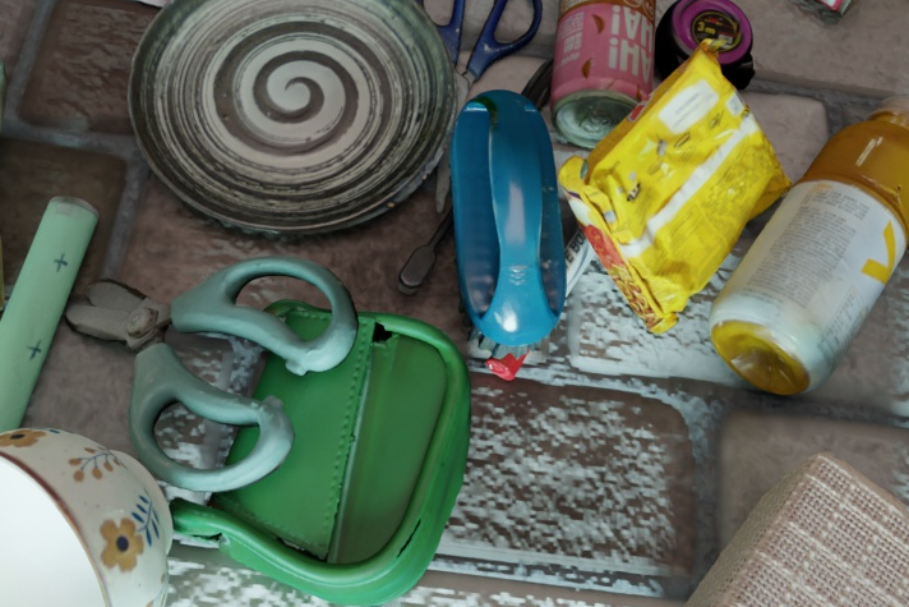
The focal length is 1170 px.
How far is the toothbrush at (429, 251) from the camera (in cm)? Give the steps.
Edge pixels: (552, 67), (401, 291)
True size parallel to the image plane: about 15.1 cm
Size in the image = sqrt((552 - 401)^2 + (291 - 67)^2) = 270 px
Distance = focal length * true size / size in the image = 1170 * 15.1 / 270 = 65.4 cm
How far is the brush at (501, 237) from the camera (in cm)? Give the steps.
Edge pixels: (499, 89), (516, 353)
True size parallel to the image plane: about 13.3 cm
Size in the image = sqrt((516 - 499)^2 + (353 - 89)^2) = 265 px
Distance = focal length * true size / size in the image = 1170 * 13.3 / 265 = 58.7 cm
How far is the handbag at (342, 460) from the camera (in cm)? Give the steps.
Edge pixels: (407, 317), (278, 582)
True size parallel to the image plane: about 13.6 cm
Size in the image = sqrt((407 - 278)^2 + (582 - 317)^2) = 295 px
Distance = focal length * true size / size in the image = 1170 * 13.6 / 295 = 53.9 cm
